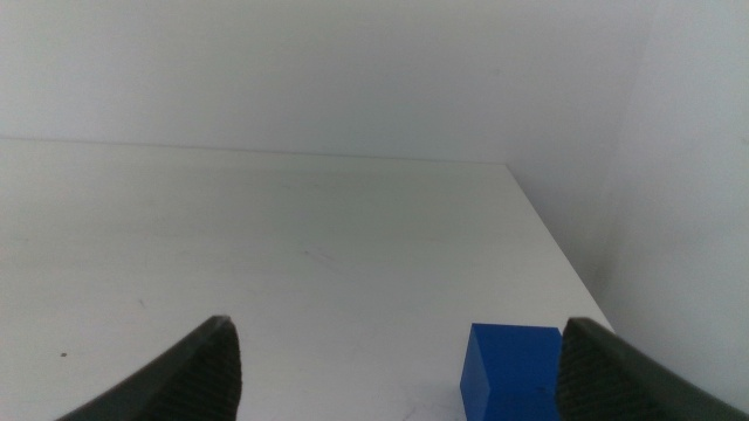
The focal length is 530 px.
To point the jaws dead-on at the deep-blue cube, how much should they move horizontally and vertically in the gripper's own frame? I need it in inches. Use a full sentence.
The lateral and vertical move bringing the gripper in line with the deep-blue cube is 2.3 inches right and 3.9 inches down.
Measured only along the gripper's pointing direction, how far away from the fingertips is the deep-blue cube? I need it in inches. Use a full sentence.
Ignoring sideways offset, the deep-blue cube is ahead of the fingertips along the gripper's axis by 4.6 inches.
